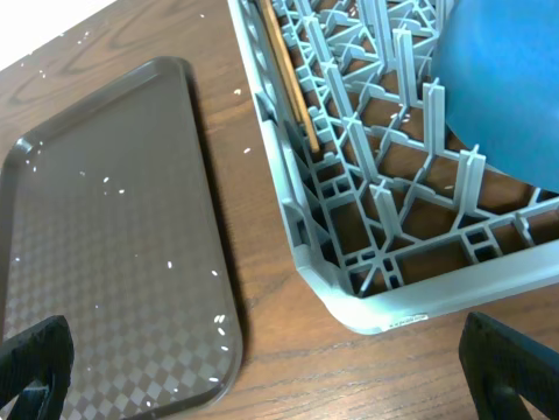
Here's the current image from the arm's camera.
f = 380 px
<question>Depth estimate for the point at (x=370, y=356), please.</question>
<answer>~27.3 centimetres</answer>
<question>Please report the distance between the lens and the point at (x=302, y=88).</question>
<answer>~37.1 centimetres</answer>
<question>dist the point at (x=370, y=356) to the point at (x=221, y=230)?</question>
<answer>~17.1 centimetres</answer>
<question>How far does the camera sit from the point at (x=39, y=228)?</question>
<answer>~45.1 centimetres</answer>
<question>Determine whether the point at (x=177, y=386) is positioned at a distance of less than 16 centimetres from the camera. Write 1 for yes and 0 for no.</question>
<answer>0</answer>
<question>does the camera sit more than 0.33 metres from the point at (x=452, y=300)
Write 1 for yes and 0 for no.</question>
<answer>0</answer>
